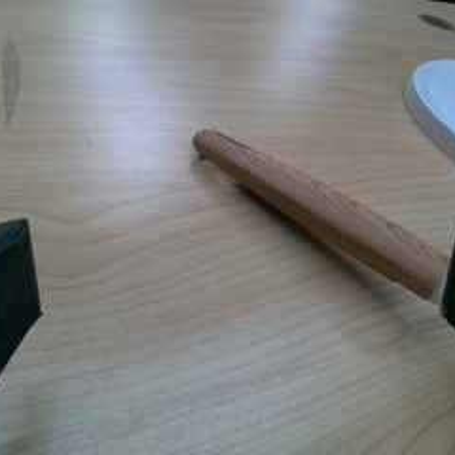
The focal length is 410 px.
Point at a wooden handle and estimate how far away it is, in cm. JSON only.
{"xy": [328, 213], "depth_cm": 15.8}
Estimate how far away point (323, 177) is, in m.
0.210
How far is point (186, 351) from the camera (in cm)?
12.8
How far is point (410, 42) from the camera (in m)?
0.406
